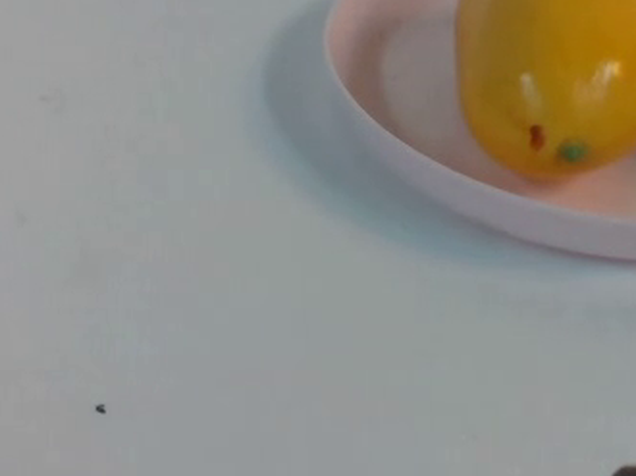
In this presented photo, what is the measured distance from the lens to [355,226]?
340mm

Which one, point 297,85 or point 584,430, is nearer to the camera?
point 584,430

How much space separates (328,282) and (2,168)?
110 millimetres

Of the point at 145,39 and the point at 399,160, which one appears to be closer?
the point at 399,160

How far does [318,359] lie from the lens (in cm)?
29.6

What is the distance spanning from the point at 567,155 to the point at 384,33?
0.386 ft

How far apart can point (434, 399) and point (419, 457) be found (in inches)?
0.77

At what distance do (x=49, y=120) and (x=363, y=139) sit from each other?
103 mm

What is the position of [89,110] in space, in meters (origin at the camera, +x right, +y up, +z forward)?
(-0.075, 0.042, 0.381)

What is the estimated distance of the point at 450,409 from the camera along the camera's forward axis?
285 millimetres

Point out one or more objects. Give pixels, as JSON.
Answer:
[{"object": "pink plate", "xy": [415, 147]}]

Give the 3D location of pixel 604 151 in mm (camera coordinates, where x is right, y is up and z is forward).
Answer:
(78, 23, 325)

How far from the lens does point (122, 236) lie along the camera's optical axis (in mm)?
331

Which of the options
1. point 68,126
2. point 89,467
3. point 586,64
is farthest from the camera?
point 68,126

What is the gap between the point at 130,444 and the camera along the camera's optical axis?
0.886 ft

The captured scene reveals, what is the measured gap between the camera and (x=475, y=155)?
1.205 feet

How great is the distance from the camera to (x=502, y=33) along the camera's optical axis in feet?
1.099

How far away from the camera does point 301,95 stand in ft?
1.293
